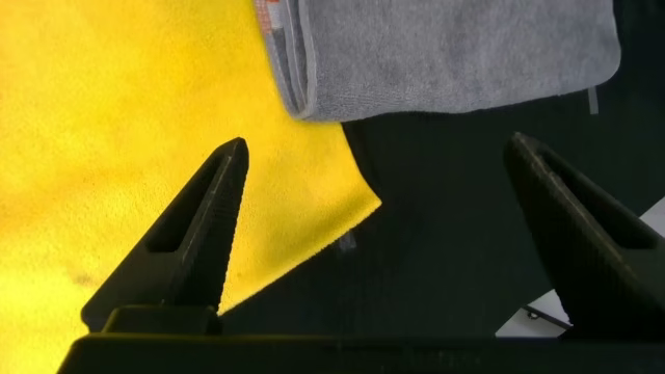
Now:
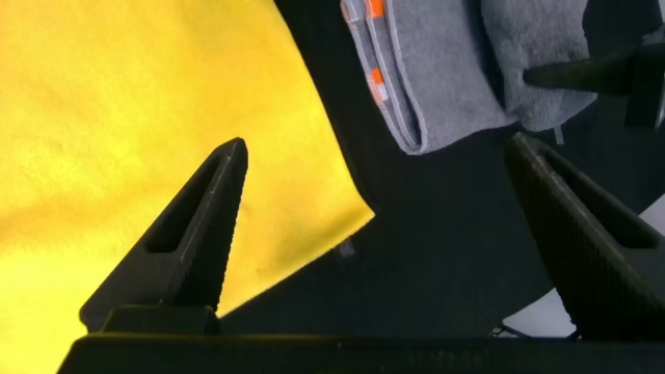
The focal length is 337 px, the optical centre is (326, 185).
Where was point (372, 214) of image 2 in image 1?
[378, 202]
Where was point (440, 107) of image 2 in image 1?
[461, 68]
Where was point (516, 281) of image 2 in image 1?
[536, 268]
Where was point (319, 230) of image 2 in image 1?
[314, 222]
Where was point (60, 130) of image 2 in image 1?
out of view
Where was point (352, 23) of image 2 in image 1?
out of view
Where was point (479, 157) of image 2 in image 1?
[503, 129]
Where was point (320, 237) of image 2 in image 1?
[315, 230]
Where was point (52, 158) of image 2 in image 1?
out of view
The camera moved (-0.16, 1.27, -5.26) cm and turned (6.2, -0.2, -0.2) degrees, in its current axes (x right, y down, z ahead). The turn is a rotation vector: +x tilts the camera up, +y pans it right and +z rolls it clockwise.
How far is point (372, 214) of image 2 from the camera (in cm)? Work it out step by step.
In image 1: (378, 202)
Lens distortion: small
Corrected for the turn = (378, 202) rotated by (-6.2, 0.2, 0.2) degrees = (380, 239)
Disparity in y = 239 - 214 = 25 px
Pixels from centre = 239 - 185 = 54 px
Depth = (focal length * move down - pixels from centre * move ahead) / disparity = (337 * 1.27 - 54 * (-5.26)) / 25 = (427.99 - (-284.04)) / 25 = 712.03 / 25 = 28.5 cm
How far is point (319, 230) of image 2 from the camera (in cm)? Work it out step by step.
In image 1: (314, 222)
Lens distortion: small
Corrected for the turn = (314, 222) rotated by (-6.2, 0.2, 0.2) degrees = (315, 259)
Disparity in y = 259 - 230 = 29 px
Pixels from centre = 259 - 185 = 74 px
Depth = (focal length * move down - pixels from centre * move ahead) / disparity = (337 * 1.27 - 74 * (-5.26)) / 29 = (427.99 - (-389.24)) / 29 = 817.23 / 29 = 28.2 cm
